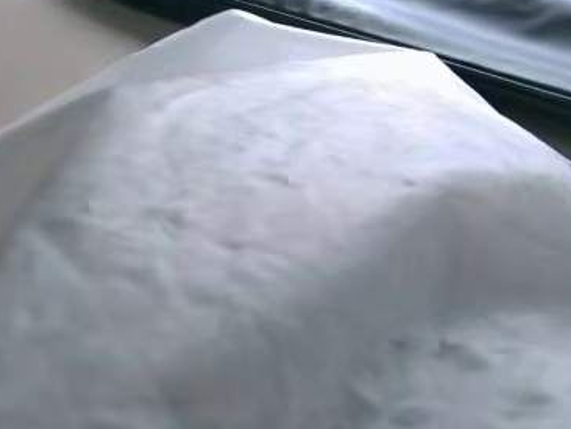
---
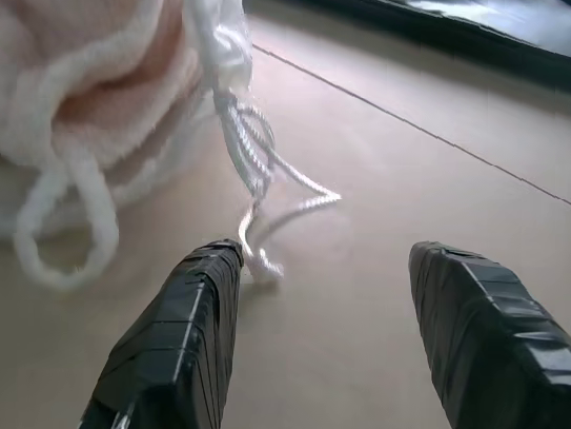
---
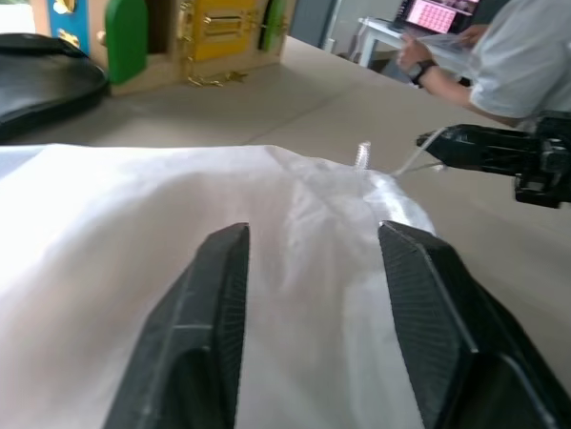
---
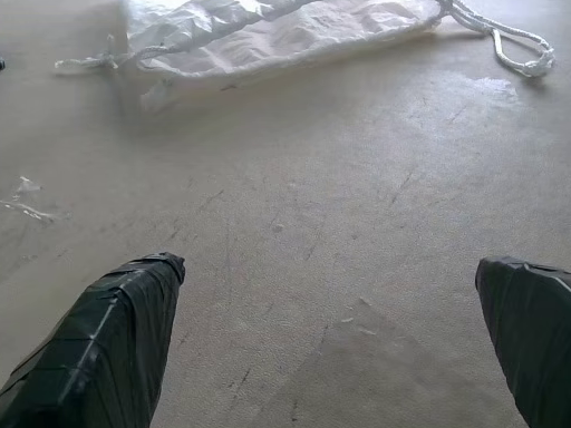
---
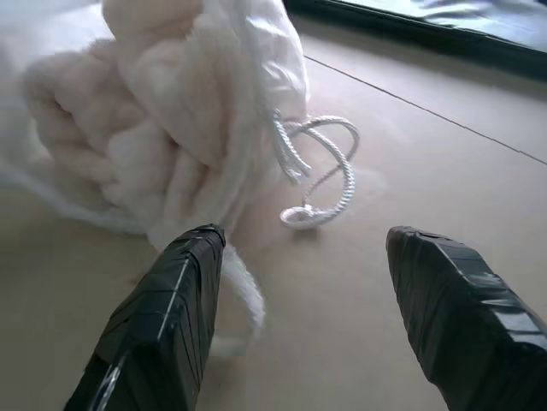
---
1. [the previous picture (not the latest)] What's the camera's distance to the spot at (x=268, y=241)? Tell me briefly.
Roughly 0.162 metres from the viewpoint.
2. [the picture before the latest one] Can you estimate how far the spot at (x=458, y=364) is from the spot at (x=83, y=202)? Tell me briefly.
Straight line: 0.160 metres.
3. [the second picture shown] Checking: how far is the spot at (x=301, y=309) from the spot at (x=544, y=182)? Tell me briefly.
About 0.145 metres.
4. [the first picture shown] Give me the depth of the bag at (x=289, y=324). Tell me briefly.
Looks like 0.154 metres.
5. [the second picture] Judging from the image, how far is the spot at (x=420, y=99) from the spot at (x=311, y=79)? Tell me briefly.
My estimate is 0.066 metres.
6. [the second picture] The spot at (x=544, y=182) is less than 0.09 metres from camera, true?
no
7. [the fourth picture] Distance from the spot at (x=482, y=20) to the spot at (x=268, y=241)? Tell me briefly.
Around 0.205 metres, point to point.
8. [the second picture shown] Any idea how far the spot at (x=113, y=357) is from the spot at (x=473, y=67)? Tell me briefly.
Roughly 0.297 metres.
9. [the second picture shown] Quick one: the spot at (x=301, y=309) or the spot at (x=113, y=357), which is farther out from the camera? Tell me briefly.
The spot at (x=301, y=309) is more distant.
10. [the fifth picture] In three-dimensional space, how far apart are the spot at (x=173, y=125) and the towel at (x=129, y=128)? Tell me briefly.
Looks like 0.025 metres.
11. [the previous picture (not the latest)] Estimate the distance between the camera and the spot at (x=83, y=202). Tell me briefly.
0.190 metres or so.
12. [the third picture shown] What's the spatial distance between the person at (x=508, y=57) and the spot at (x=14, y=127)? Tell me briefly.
The distance is about 1.006 metres.
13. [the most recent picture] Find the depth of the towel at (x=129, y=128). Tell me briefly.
0.148 metres from the camera.
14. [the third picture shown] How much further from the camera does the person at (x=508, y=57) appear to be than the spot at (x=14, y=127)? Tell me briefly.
0.665 metres farther.
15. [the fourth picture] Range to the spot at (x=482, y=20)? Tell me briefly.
The camera is 0.266 metres from the spot at (x=482, y=20).
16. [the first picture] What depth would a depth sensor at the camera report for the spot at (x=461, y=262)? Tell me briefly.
I'd estimate 0.173 metres.
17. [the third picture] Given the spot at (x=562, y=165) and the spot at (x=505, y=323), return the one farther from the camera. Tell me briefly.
The spot at (x=562, y=165) is further away.
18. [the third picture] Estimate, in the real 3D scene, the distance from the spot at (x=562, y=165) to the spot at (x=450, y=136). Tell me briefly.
Best guess: 0.062 metres.
